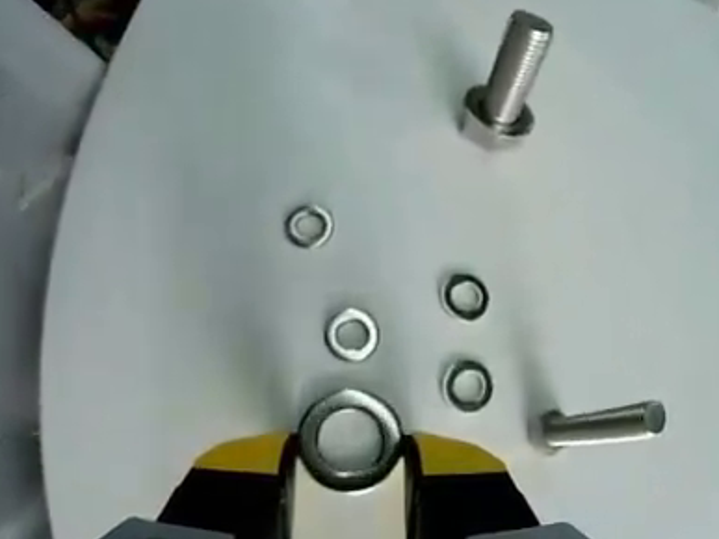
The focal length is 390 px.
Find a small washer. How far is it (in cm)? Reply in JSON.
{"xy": [352, 316], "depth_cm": 14.0}
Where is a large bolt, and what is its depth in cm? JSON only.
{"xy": [496, 118], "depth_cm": 15.7}
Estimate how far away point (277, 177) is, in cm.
16.6
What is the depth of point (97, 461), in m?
0.117
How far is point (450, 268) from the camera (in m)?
0.147
